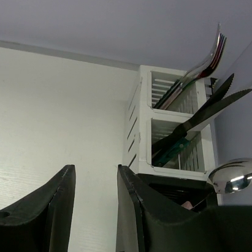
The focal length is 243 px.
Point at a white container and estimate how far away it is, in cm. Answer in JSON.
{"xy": [171, 126], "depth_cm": 36.1}
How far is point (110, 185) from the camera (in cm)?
43.6
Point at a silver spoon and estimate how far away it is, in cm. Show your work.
Position in the image: (235, 174)
Edge pixels: (220, 166), (229, 193)
Size in the image = √((229 - 220)² + (193 - 166)²) = 28 px
Actual size ≈ 3.4 cm
Distance = focal length · actual size / size in the image = 243 · 3.4 / 28 = 29.5 cm
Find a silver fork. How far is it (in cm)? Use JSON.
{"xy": [204, 60], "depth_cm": 36.9}
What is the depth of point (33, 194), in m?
0.097
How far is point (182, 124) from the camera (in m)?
0.352
